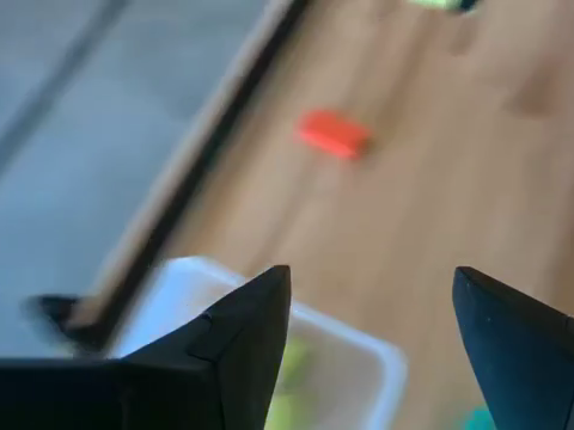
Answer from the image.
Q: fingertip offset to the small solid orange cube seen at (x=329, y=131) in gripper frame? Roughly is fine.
left: 0.02 m, then up: 0.01 m, then forward: 0.28 m
